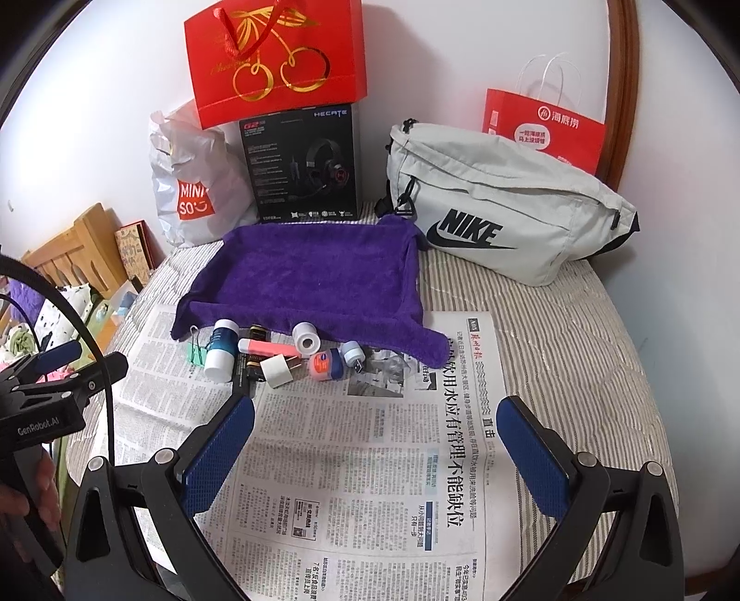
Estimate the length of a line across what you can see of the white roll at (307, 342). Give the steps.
True span: about 4.0 cm
Edge pixels: (299, 323), (312, 354)
Span in the image = sqrt((312 - 299)^2 + (354 - 323)^2) = 34 px
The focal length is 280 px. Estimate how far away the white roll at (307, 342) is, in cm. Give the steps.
Distance from the camera = focal length * true span / span in the image = 280 * 4.0 / 34 = 32.9 cm
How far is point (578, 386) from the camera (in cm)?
28.6
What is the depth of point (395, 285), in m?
0.405
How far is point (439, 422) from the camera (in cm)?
27.0
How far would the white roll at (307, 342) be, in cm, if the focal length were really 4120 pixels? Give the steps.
Distance from the camera = focal length * true span / span in the image = 4120 * 4.0 / 34 = 484.7 cm
